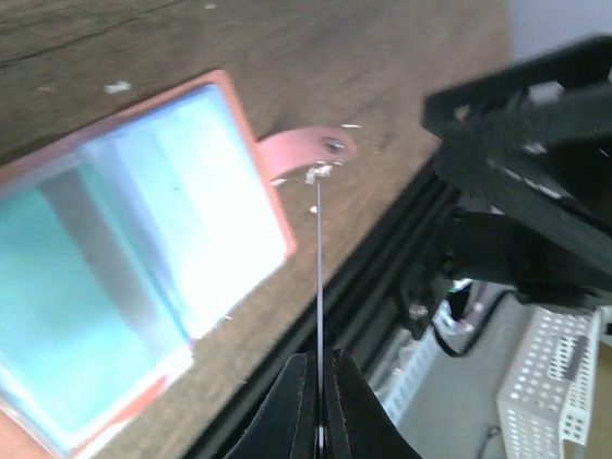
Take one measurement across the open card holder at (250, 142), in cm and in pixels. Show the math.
Real size ≈ 10.0 cm
Edges: (0, 168), (194, 342)
Apparent size = √((194 − 0)² + (342 − 168)²) = 261 px
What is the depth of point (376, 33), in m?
0.297
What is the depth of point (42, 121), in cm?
14.7
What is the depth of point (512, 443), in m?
0.609
